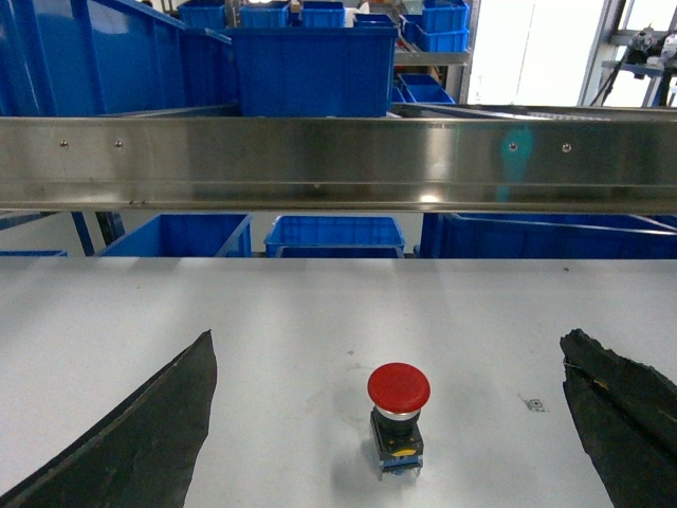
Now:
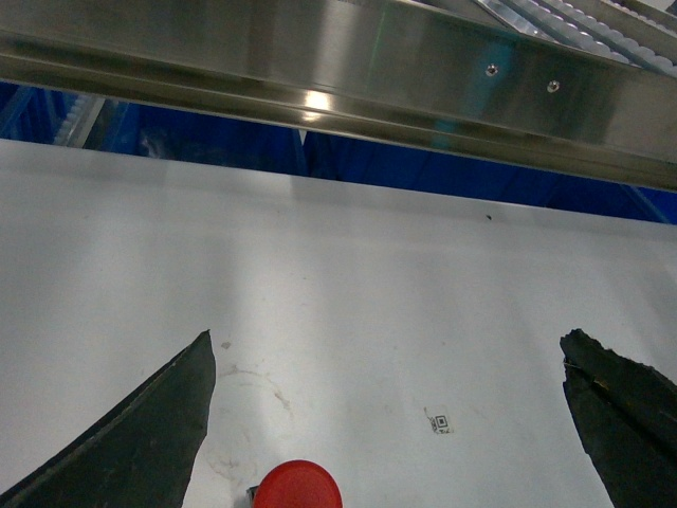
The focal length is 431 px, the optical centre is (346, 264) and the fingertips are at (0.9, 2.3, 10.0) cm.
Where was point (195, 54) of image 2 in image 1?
[319, 177]
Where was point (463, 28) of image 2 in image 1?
[487, 125]
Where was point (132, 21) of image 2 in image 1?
[274, 163]
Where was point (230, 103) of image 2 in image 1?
[348, 205]
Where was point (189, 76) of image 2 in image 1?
[317, 195]
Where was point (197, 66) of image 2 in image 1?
[322, 182]
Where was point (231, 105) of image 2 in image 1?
[347, 206]
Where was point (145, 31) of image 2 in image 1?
[284, 168]
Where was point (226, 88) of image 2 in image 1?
[344, 198]
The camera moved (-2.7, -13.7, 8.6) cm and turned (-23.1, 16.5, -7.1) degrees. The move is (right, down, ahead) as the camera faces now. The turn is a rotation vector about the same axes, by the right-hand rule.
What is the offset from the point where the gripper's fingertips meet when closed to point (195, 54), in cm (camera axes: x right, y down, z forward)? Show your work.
Match in image 1: (319, 177)
Lens distortion: small
Corrected for the turn = (319, 177) rotated by (23.1, -16.5, 7.1) degrees = (195, -60)
Shift in y = -60 - 54 = -114 px
Pixels from centre = -60 - 264 = -324 px
Depth = (focal length * move down - pixels from centre * move ahead) / shift = (431 * (-13.7) - (-324) * 8.6) / (-114) = (-5904.7 - (-2786.4)) / (-114) = -3118.3 / (-114) = 27.4 cm
Right of the camera ~ -9.7 cm
Down from the camera ~ -13.5 cm
Offset = (right, down, depth) - fingertips = (-9.7, -13.5, 27.4) - (0.9, 2.3, 10.0) = (-10.6, -15.8, 17.4) cm
Between the fingers? no
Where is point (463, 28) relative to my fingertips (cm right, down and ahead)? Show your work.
Match in image 1: (487, 125)
Lens distortion: small
Corrected for the turn = (487, 125) rotated by (23.1, -16.5, 7.1) degrees = (405, -76)
Shift in y = -76 - 28 = -104 px
Pixels from centre = -76 - 264 = -340 px
Depth = (focal length * move down - pixels from centre * move ahead) / shift = (431 * (-13.7) - (-340) * 8.6) / (-104) = (-5904.7 - (-2924)) / (-104) = -2980.7 / (-104) = 28.7 cm
Right of the camera ~ 7.9 cm
Down from the camera ~ -16.0 cm
Offset = (right, down, depth) - fingertips = (7.9, -16.0, 28.7) - (0.9, 2.3, 10.0) = (7.0, -18.3, 18.7) cm
Between the fingers? no
